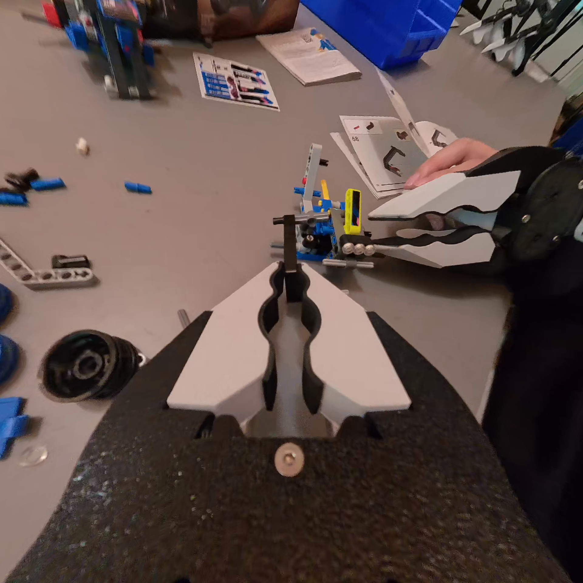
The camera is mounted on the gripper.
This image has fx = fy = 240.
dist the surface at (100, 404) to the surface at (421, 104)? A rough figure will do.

My estimate is 0.58 m.

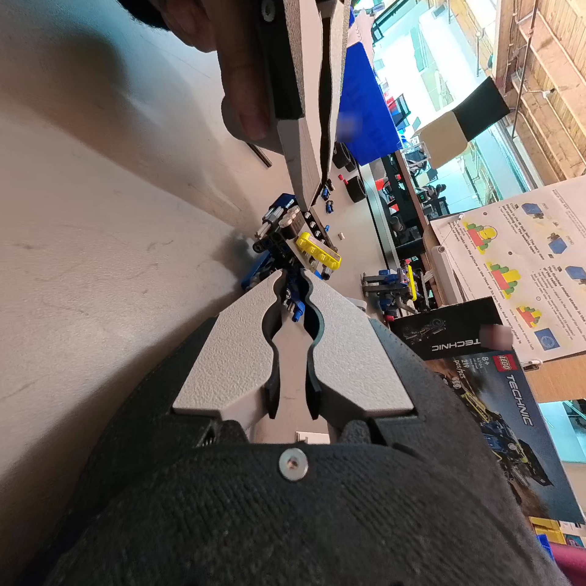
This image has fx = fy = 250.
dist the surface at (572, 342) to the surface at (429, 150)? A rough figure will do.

My estimate is 1.86 m.

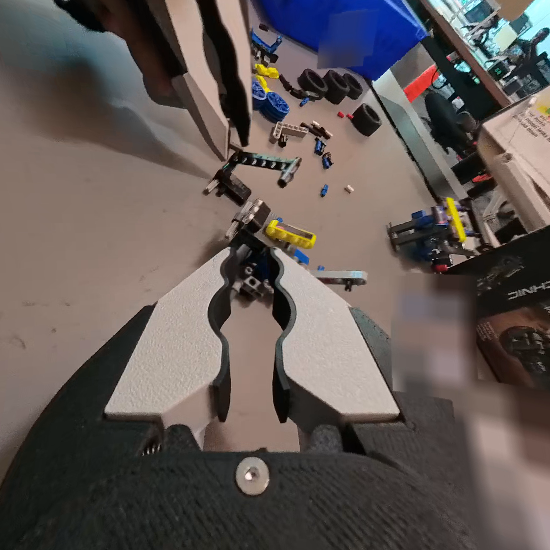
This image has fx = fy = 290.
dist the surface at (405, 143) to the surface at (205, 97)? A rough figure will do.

My estimate is 0.48 m.

